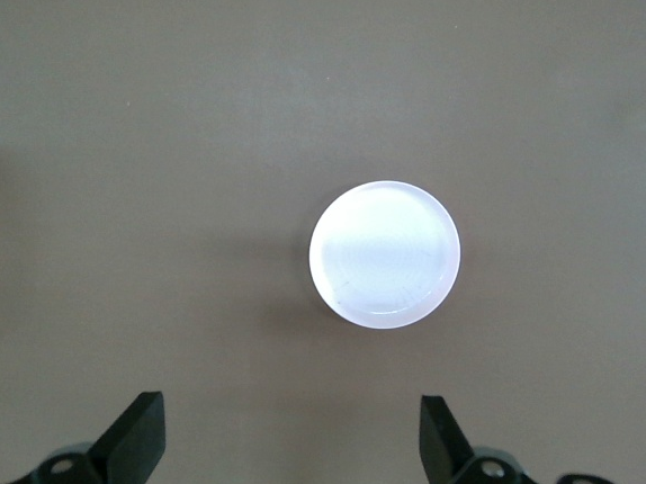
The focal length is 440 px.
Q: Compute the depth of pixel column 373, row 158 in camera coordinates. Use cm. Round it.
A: 53 centimetres.
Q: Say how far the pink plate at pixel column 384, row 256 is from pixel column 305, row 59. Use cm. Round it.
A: 25 centimetres.
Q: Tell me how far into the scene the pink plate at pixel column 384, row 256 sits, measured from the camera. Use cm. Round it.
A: 55 centimetres.
